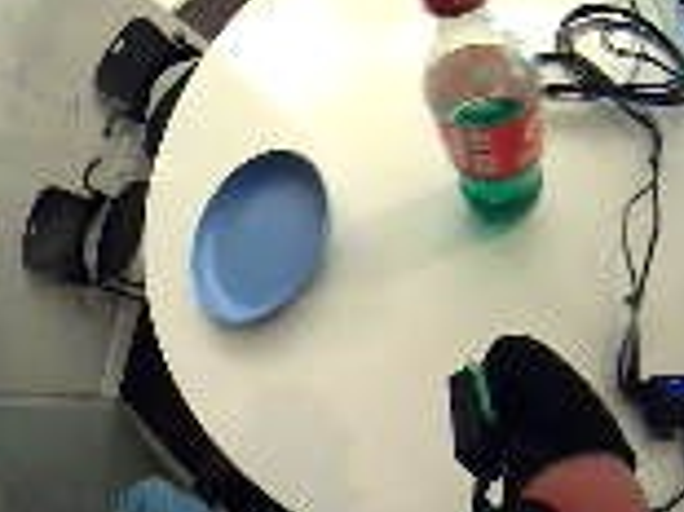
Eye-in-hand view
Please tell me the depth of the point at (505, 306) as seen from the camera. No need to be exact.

About 0.29 meters.

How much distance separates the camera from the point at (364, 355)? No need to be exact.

I'd say 0.34 meters.

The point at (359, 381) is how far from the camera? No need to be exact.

I'd say 0.34 meters.

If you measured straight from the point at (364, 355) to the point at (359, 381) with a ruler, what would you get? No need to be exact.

Around 0.03 meters.

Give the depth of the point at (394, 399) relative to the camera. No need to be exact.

Roughly 0.32 meters.

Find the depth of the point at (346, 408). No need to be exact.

I'd estimate 0.34 meters.

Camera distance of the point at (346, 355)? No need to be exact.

The depth is 0.35 meters.

